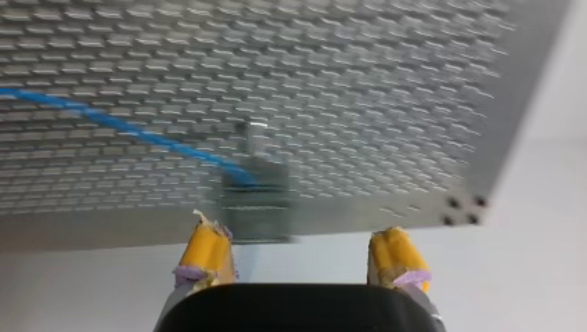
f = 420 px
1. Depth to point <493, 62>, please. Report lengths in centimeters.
33.5 centimeters
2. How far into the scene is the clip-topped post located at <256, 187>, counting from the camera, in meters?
0.411 meters
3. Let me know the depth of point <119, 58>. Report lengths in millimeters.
305 millimeters
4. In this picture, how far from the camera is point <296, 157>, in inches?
15.2 inches
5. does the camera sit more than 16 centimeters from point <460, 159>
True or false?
true
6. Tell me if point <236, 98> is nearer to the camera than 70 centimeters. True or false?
true
